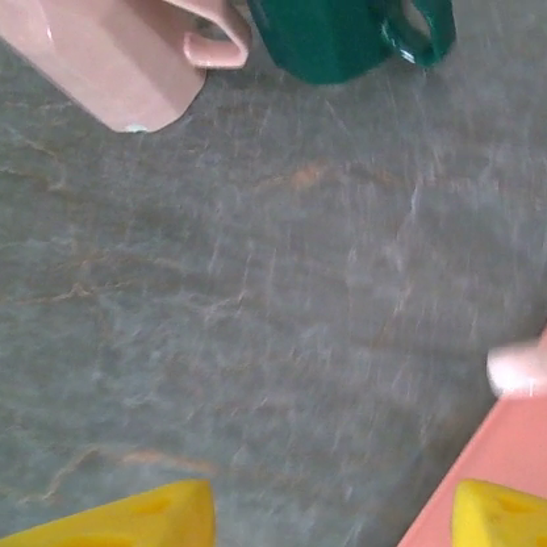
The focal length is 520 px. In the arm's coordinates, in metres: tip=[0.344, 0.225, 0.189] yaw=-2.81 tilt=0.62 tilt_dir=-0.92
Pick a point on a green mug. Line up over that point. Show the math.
Green mug: pixel (321, 40)
Going straight down, the gripper lands at: (406, 426)
Gap right in the picture ~ -0.033 m
Gap up in the picture ~ 0.186 m
Picture right, in the arm's axes = (cos(yaw), sin(yaw)) = (cos(-2.81), sin(-2.81)) = (-0.946, -0.326)
Picture up, in the arm's axes = (-sin(yaw), cos(yaw)) = (0.326, -0.946)
Move = gap right * picture right + gap up * picture up = -0.033 * (-0.946, -0.326) + 0.186 * (0.326, -0.946) = (0.092, -0.165) m
Target = tip + move = (0.344, 0.225) + (0.092, -0.165) = (0.436, 0.060) m
Length of the move = sqrt(0.092**2 + (-0.165)**2) = 0.189 m
Already lined up (within 0.02 m)? 0.189 >= 0.02, so no
